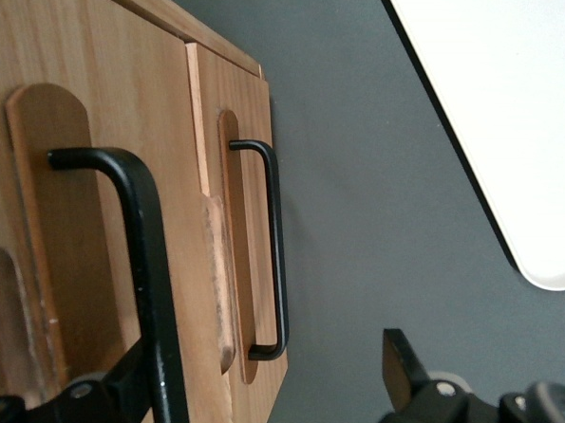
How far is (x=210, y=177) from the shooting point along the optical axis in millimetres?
235

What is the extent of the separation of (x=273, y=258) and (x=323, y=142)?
0.160 meters

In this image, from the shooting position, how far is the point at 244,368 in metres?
0.281

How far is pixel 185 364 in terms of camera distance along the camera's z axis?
205 mm

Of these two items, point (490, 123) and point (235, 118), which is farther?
point (490, 123)

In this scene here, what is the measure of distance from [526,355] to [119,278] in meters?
0.400

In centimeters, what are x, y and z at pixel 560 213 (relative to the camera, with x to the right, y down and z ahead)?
(26.0, 0.2, 33.1)

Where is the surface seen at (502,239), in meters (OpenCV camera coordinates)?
(0.215, 0.027, 0.348)

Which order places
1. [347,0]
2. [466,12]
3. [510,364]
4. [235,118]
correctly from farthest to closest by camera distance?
[510,364] → [347,0] → [466,12] → [235,118]

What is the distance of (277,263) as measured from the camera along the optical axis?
0.266 meters

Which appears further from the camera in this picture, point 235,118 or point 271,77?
point 271,77

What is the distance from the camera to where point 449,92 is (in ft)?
1.098

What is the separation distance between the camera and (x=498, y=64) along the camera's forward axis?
32.1 cm

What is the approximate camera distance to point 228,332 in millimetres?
271

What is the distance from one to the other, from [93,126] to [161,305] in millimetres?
75

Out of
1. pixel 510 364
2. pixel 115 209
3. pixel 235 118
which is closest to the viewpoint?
pixel 115 209

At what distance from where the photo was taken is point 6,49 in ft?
0.365

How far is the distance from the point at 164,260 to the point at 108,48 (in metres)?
0.094

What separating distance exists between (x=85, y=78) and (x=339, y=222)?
289mm

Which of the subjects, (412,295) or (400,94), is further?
(412,295)

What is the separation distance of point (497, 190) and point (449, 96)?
3.95 inches

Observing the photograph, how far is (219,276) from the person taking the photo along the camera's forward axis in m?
0.262

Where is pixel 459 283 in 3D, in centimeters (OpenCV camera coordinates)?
(18.1, 7.4, 36.8)
